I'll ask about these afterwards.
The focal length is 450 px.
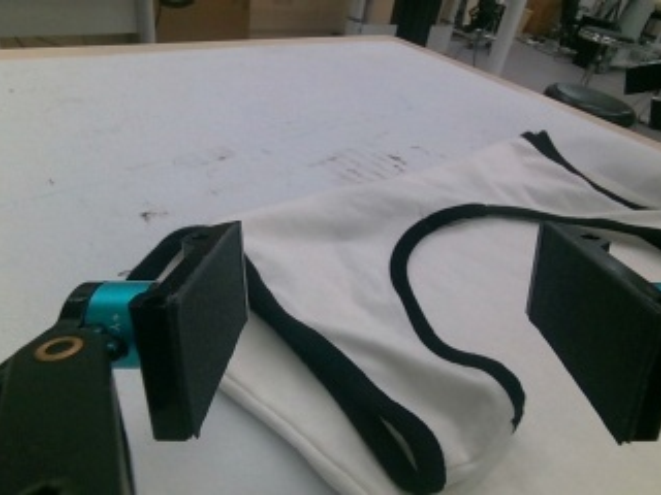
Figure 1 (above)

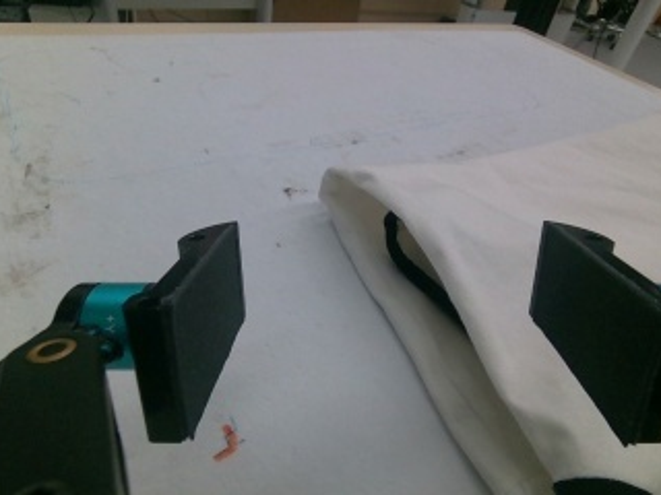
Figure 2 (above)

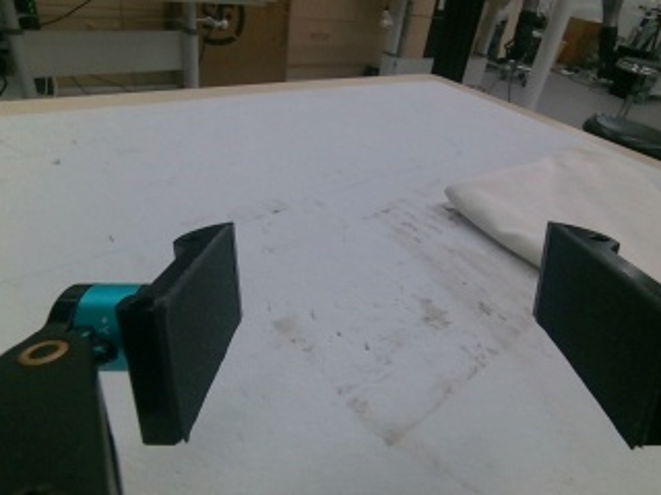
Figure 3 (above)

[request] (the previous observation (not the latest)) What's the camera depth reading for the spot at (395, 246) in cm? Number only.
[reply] 21.2
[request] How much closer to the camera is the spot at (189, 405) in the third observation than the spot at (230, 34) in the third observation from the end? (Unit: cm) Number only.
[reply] 219.1
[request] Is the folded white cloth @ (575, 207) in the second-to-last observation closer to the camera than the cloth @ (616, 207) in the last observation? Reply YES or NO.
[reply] YES
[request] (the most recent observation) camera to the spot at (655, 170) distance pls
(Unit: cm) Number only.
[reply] 47.4
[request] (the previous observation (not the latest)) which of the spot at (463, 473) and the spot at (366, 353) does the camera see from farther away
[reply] spot at (366, 353)
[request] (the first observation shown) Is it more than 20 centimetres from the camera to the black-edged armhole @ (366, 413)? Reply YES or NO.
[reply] NO
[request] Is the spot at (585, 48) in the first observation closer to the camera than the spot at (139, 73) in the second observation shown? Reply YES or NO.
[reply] NO
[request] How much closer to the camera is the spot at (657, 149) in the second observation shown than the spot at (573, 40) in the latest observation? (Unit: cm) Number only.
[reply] 318.7
